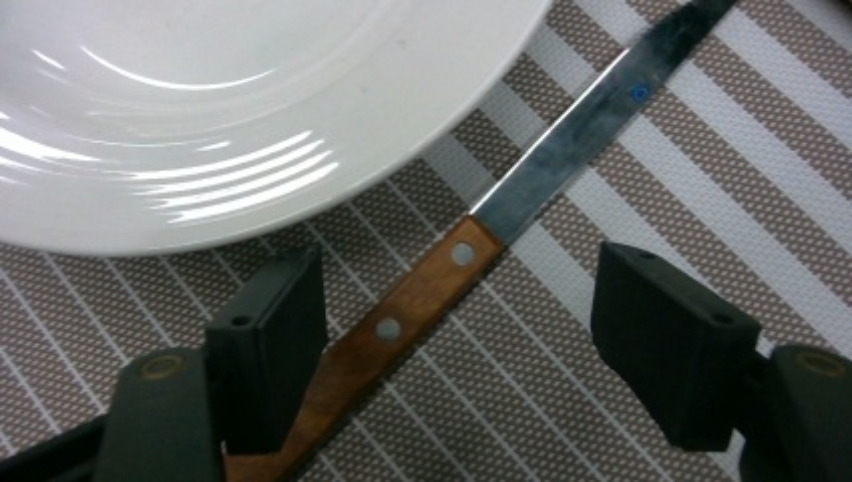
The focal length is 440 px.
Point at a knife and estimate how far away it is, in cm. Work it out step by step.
Pixel: (370, 348)
Edge pixels: (460, 218), (498, 255)
Apparent size = sqrt((498 - 460)^2 + (255 - 218)^2) = 53 px
Physical size ≈ 1.5 cm
Depth = focal length * physical size / apparent size = 440 * 1.5 / 53 = 12.5 cm
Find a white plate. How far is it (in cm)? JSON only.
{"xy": [205, 115], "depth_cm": 11.9}
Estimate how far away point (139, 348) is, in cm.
12.3
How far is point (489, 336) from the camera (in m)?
0.12
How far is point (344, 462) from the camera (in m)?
0.12
